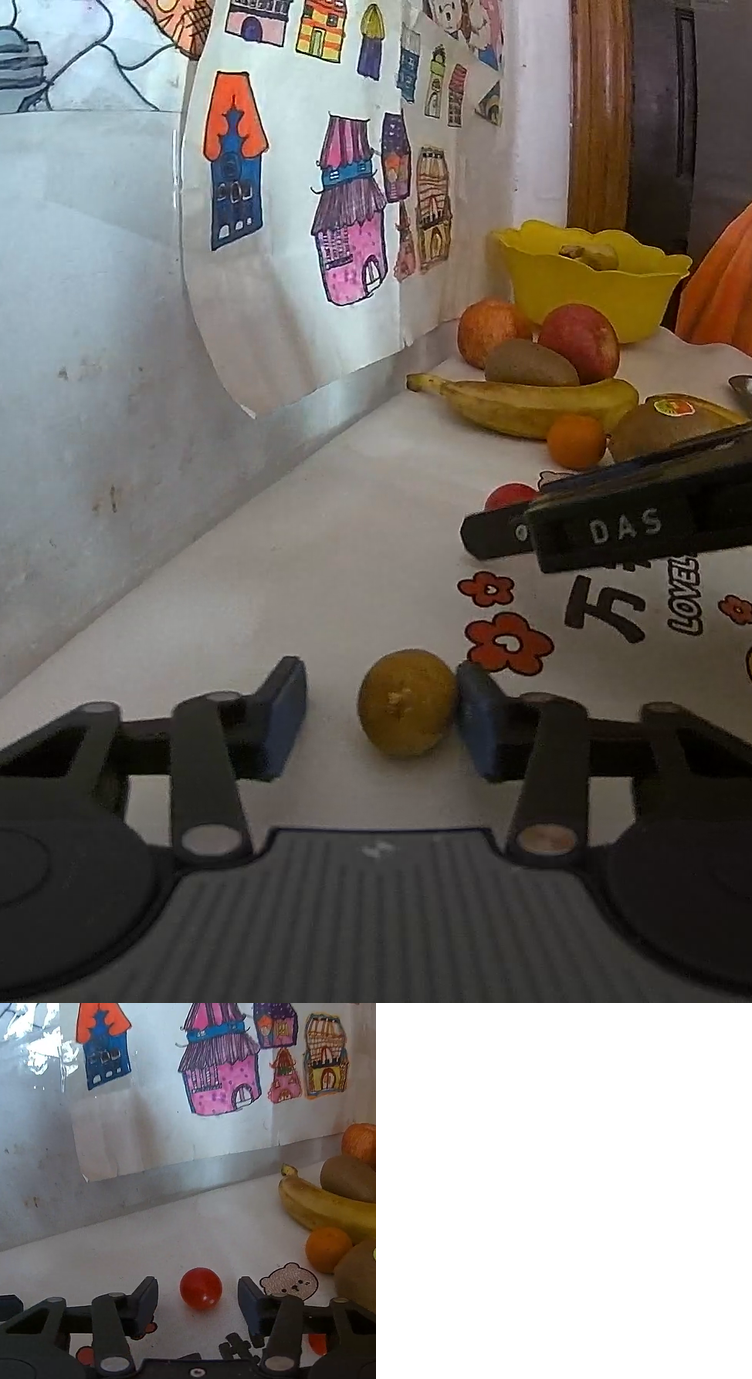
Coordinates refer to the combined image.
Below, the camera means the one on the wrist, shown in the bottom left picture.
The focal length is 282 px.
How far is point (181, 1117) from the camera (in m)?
0.233
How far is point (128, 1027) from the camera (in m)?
0.182
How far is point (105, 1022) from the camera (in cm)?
17.3
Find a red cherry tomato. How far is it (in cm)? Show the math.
Position in the image: (200, 1287)
Opposite edges: (201, 1267), (201, 1311)
Size in pixels = 1311 - 1267 = 44 px
Physical size ~ 2.7 cm
Distance from the camera = focal length * physical size / size in pixels = 282 * 2.7 / 44 = 17.3 cm
